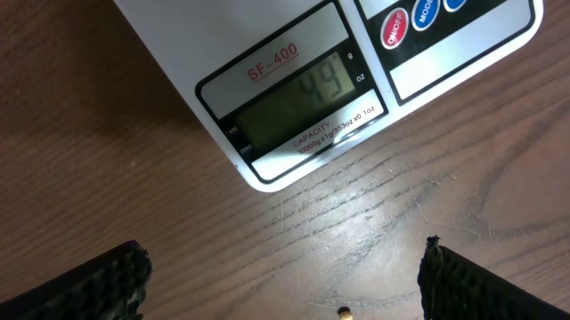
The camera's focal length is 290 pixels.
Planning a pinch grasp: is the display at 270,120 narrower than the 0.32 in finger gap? No.
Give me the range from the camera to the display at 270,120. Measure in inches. Approximately 5 in.
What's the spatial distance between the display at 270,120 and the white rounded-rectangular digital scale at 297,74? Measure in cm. Approximately 2 cm.
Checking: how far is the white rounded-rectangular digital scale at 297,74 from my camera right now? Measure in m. Approximately 0.12 m.
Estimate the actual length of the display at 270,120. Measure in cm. Approximately 5 cm.
